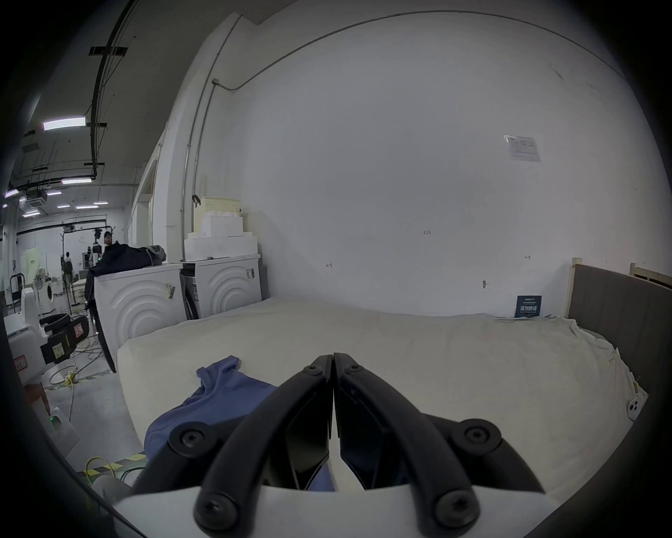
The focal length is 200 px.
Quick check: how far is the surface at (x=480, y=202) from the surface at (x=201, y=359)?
1.50 m.
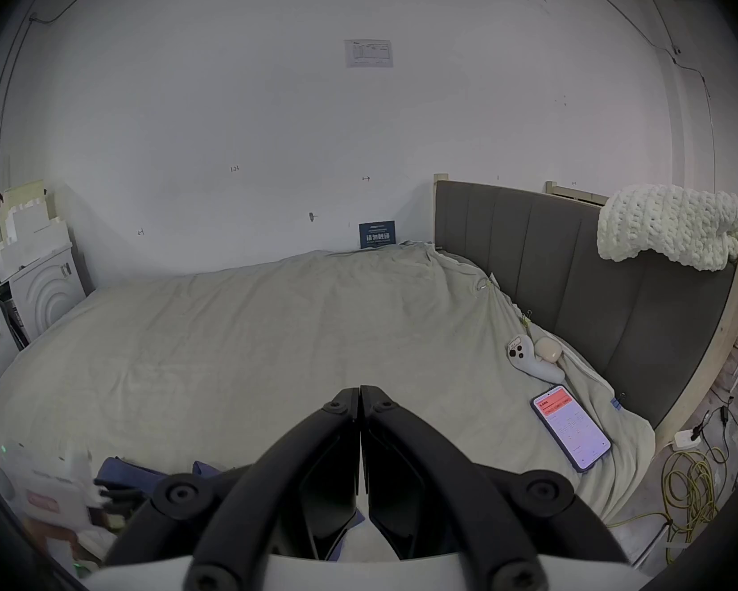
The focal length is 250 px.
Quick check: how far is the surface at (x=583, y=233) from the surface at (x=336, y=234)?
1.03 m.
